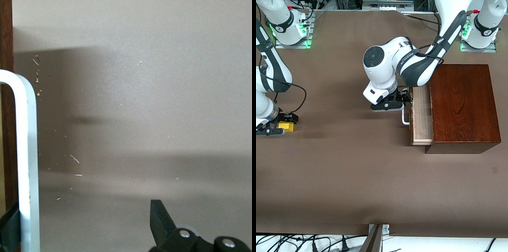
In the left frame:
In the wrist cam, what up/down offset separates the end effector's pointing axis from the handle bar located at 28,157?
up 0.05 metres

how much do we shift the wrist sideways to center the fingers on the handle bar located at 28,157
left 0.03 metres

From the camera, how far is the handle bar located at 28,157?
approx. 0.12 metres

